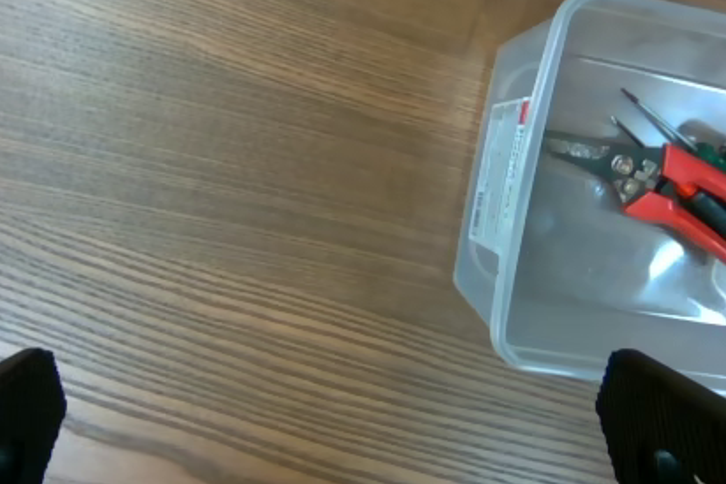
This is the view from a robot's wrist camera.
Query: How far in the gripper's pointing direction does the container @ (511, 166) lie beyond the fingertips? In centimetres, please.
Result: about 18.4 centimetres
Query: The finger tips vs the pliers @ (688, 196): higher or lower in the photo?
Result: lower
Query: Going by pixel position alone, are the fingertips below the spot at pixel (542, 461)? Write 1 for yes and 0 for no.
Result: 0
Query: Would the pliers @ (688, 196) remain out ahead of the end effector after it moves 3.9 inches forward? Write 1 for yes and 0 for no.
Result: 1
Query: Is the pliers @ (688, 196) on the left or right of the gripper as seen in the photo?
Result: right
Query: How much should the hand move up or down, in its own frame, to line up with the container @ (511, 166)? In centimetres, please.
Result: down by 4.7 centimetres
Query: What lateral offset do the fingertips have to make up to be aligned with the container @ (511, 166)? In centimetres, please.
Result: right by 8.6 centimetres
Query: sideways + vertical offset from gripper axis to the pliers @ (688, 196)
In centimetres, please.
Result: right by 22.0 centimetres, down by 9.6 centimetres
